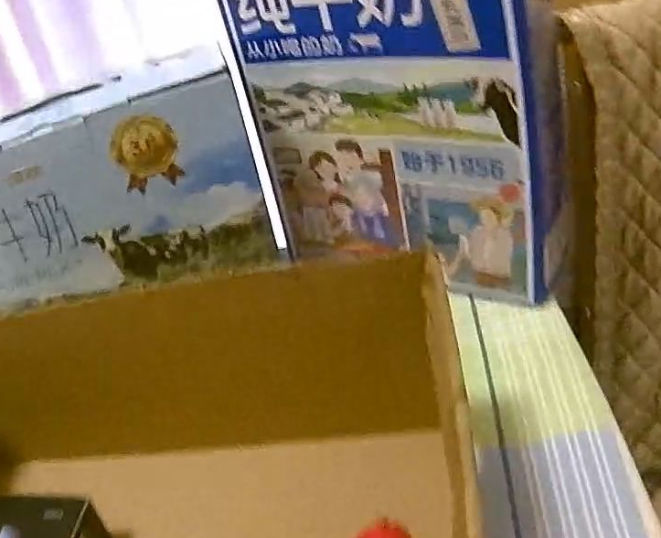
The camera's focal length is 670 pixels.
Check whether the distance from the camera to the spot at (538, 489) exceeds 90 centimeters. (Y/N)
N
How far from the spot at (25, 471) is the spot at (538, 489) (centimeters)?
About 34 centimeters.
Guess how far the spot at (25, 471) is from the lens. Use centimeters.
About 43 centimeters.
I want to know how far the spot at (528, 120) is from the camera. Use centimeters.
Approximately 42 centimeters.
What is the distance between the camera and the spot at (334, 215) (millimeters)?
545 millimeters from the camera.
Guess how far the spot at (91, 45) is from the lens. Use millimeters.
About 1315 millimeters.
